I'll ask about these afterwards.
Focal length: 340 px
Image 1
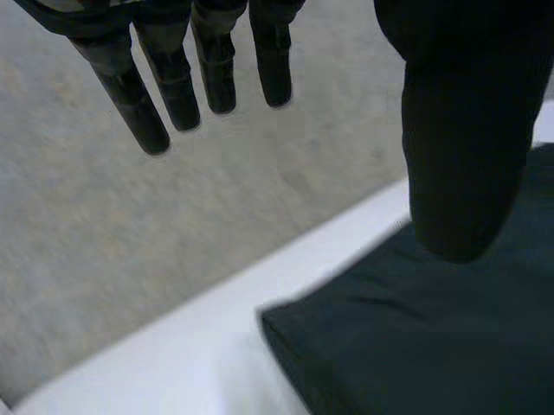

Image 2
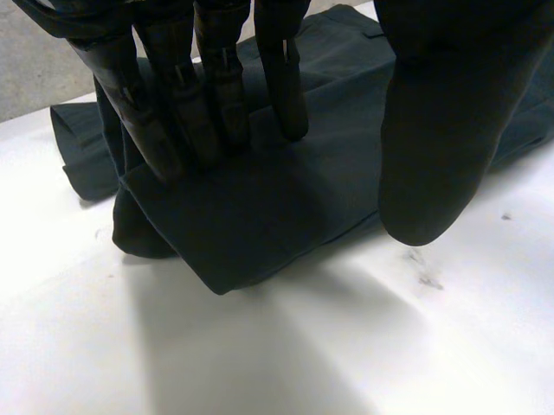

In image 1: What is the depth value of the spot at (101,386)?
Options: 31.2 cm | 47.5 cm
47.5 cm
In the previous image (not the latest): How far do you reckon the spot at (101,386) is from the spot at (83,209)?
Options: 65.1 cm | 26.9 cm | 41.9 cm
26.9 cm
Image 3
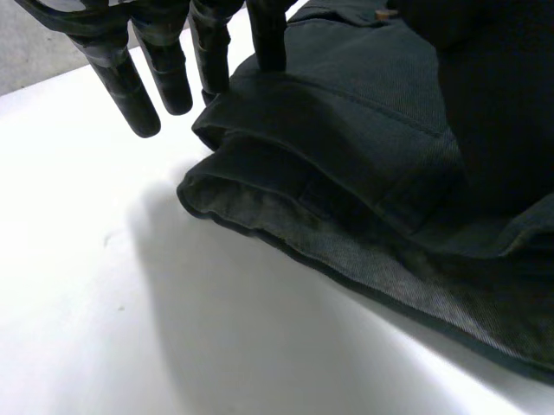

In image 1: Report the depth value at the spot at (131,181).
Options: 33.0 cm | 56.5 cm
56.5 cm
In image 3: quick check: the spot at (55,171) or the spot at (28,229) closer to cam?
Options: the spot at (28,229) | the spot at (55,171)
the spot at (28,229)
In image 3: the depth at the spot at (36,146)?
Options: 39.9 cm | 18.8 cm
39.9 cm
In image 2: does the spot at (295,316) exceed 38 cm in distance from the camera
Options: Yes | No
No
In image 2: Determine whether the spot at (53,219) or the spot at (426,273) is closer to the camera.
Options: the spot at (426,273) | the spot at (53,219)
the spot at (426,273)
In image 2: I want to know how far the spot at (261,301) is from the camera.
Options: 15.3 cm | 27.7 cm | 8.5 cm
27.7 cm
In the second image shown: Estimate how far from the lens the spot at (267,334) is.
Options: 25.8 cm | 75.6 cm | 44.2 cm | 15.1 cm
25.8 cm
